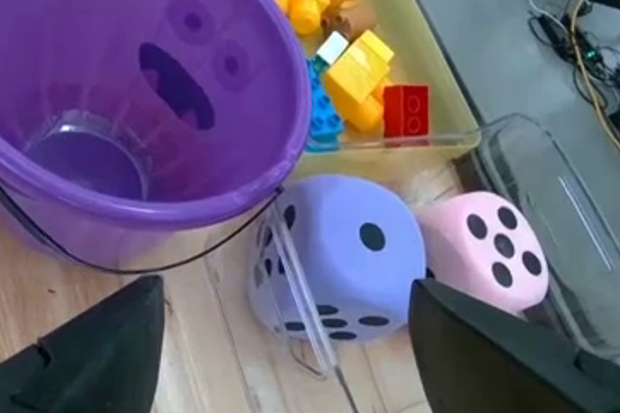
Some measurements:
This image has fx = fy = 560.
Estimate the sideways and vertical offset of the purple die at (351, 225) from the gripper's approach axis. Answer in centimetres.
The gripper should go 5.3cm right and 6.3cm down.

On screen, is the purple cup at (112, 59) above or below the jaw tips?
In the 2D image, the purple cup at (112, 59) is above the jaw tips.

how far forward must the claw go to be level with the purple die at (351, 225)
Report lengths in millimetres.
Close to 188mm.

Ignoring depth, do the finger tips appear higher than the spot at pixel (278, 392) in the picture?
Yes.

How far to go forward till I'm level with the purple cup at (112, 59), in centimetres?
That'd be 24.4cm.

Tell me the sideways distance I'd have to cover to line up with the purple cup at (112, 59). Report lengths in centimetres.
Looks like 8.5cm left.

